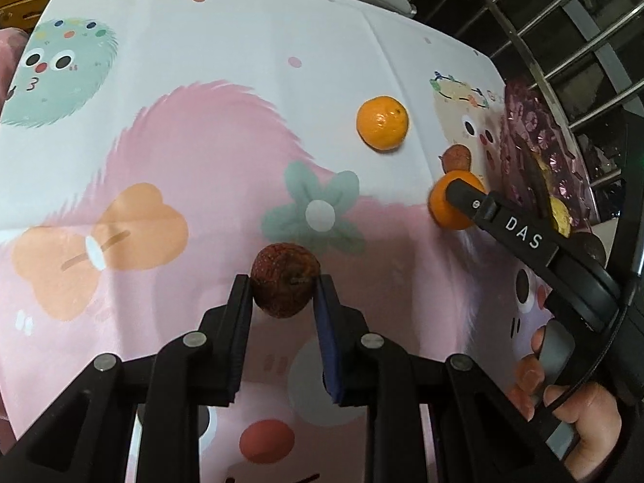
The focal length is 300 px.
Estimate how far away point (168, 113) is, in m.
0.180
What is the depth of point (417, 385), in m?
0.060
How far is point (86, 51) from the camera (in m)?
0.173
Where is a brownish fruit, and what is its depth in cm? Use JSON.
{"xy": [283, 271], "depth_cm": 11.9}
